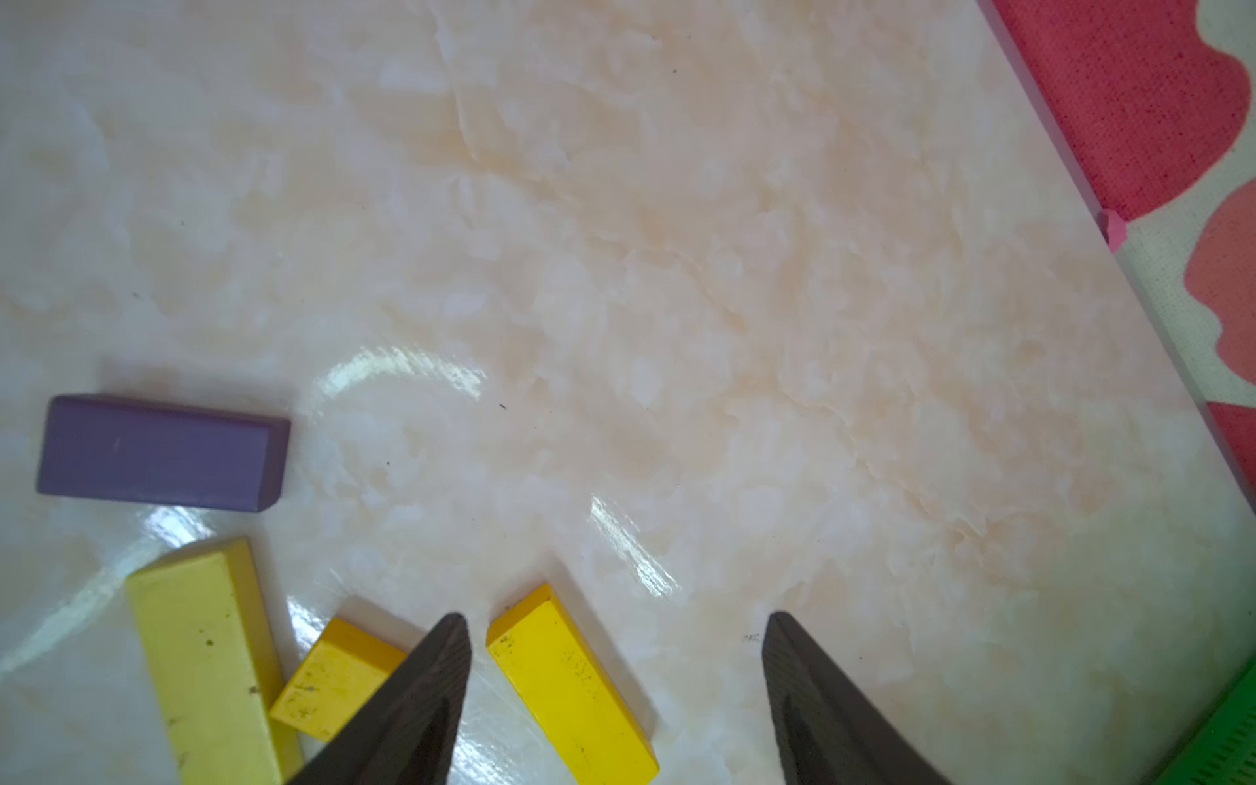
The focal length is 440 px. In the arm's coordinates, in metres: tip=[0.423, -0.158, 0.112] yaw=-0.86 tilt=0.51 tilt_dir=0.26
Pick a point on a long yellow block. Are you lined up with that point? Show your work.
Long yellow block: at (571, 685)
Spot straight below the gripper: (569, 510)
Error right in the picture ≈ -0.002 m
Error up in the picture ≈ -0.062 m
Picture right, in the arm's axes = (cos(yaw), sin(yaw)) = (cos(-0.86), sin(-0.86)) = (0.652, -0.758)
Picture up, in the arm's axes = (-sin(yaw), cos(yaw)) = (0.758, 0.652)
Move = error right · picture right + error up · picture up = -0.002 · (0.652, -0.758) + (-0.062) · (0.758, 0.652) = (-0.048, -0.039) m
Goal = tip + move = (0.423, -0.158) + (-0.048, -0.039) = (0.375, -0.197) m
Length of the move = √((-0.048)² + (-0.039)²) = 0.062 m
Lined up (within 0.02 m)? 0.062 ≥ 0.02, so no
